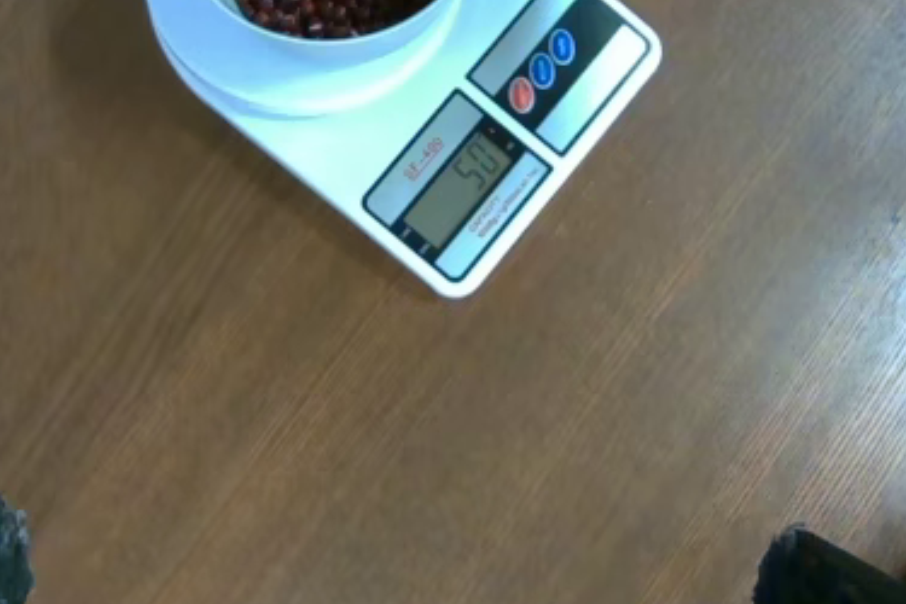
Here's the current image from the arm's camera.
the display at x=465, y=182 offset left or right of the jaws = 3 cm to the right.
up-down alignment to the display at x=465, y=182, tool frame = 4 cm down.
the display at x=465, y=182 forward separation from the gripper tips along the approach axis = 26 cm.
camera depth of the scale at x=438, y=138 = 34 cm.
